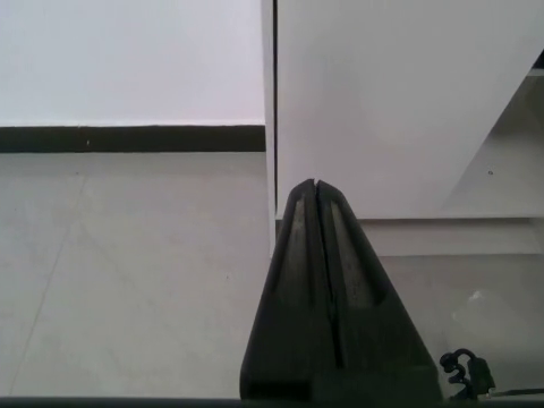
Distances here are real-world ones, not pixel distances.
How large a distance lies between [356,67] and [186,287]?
40.2 cm

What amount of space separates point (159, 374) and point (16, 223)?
366mm

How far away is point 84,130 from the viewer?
0.675m

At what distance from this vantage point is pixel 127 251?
0.600 metres

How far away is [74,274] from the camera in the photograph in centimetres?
57.7

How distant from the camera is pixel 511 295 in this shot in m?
0.552

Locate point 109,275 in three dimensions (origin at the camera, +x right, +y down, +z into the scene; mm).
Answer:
(-252, 111, 576)

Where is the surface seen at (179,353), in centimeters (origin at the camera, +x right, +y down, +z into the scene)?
(-12.8, 20.6, 51.0)

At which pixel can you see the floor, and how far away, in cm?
(94, 282), 56.9 cm

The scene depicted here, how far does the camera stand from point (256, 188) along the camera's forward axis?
0.667m

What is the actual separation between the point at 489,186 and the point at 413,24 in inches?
12.43

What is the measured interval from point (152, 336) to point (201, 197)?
24.3cm

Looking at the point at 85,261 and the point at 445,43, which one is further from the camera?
the point at 85,261

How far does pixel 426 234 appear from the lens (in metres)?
0.594

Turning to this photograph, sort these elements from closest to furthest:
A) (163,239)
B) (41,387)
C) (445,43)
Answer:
(445,43), (41,387), (163,239)

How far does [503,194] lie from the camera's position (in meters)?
0.505

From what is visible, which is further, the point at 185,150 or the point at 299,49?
the point at 185,150

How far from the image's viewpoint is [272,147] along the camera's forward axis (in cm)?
39.3
